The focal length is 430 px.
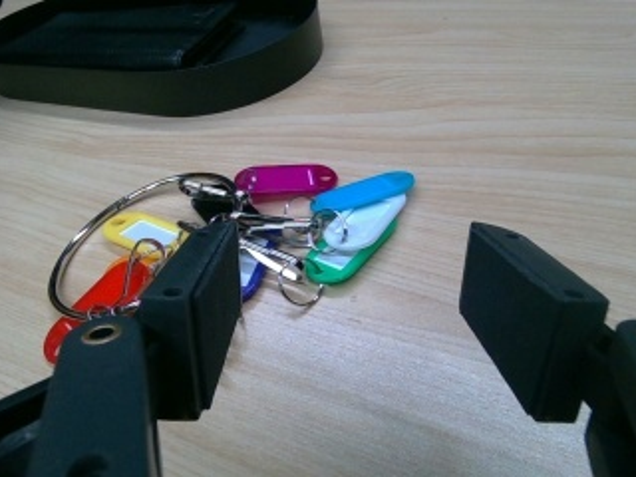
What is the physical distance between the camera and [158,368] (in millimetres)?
69

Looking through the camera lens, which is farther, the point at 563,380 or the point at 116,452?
the point at 563,380

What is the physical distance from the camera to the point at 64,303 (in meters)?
0.176

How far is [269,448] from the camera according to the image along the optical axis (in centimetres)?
12.7

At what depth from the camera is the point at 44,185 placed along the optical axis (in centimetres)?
23.8

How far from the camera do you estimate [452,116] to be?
230 millimetres

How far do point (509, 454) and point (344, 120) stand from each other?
7.08 inches

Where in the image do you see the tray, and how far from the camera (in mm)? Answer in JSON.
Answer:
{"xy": [144, 90], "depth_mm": 262}

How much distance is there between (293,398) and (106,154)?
0.192 meters

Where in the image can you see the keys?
[245, 239]

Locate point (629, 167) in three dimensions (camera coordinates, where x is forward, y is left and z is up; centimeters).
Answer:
(18.5, -13.4, 3.1)

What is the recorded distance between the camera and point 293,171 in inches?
8.01

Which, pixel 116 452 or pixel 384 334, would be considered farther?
pixel 384 334

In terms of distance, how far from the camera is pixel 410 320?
0.150m

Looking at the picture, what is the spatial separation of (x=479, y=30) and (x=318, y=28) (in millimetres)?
110

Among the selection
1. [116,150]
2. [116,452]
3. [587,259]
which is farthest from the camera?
[116,150]

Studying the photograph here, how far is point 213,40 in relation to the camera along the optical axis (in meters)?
0.312

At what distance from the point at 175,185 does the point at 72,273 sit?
0.210 feet

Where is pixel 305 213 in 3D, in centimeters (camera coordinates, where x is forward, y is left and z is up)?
(19.2, 0.6, 1.1)
